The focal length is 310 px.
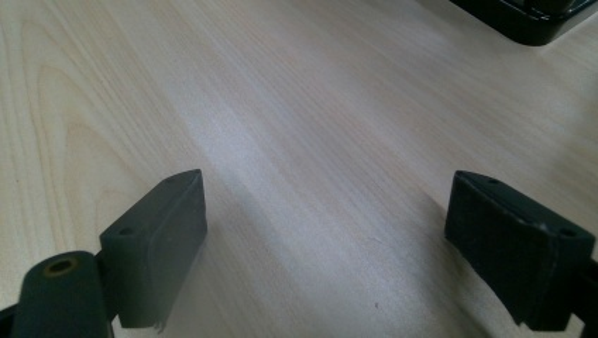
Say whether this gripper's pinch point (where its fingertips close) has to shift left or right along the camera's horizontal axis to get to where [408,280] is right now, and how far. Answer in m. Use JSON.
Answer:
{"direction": "right", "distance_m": 0.025}

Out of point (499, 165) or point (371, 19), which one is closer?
point (499, 165)

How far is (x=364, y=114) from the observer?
0.413ft

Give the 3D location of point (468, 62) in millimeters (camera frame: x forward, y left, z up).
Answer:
(139, -78, 49)

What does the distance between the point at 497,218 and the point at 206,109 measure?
10.8 centimetres

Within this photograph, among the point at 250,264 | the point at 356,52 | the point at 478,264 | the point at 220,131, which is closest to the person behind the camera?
the point at 478,264

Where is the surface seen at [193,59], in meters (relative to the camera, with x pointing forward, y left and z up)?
(0.142, 0.049, 0.051)

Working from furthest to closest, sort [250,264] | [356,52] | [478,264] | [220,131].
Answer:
1. [356,52]
2. [220,131]
3. [250,264]
4. [478,264]

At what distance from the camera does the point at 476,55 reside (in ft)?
0.464

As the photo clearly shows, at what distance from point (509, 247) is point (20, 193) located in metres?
0.153

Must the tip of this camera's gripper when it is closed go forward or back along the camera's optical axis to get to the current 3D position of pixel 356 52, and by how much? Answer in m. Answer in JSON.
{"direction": "forward", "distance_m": 0.031}

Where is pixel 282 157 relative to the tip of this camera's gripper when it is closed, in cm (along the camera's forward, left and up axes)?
(0.4, 1.5, 1.1)

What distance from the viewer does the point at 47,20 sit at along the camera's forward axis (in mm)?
157

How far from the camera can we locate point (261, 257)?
9.8 cm

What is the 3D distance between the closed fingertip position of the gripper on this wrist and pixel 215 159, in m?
0.042

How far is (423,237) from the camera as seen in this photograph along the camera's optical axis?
101 millimetres

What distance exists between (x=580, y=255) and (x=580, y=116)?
0.099m

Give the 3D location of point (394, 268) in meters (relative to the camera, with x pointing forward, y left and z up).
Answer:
(0.096, -0.030, -0.031)

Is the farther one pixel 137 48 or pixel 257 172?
pixel 137 48

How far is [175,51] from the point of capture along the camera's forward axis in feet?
0.475

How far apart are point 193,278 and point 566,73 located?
0.573ft

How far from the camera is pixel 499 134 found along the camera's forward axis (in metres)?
0.120

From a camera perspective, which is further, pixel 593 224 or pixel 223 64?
pixel 223 64

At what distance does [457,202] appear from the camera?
8.3 centimetres

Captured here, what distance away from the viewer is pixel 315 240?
10.1 centimetres
